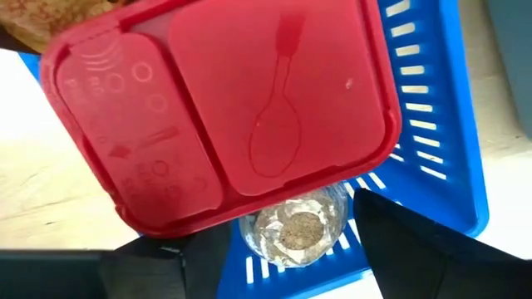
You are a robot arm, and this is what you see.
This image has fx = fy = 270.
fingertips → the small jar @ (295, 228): 23 mm
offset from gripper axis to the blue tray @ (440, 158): right by 52 mm, then up by 20 mm
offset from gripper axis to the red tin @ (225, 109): left by 18 mm, then up by 45 mm
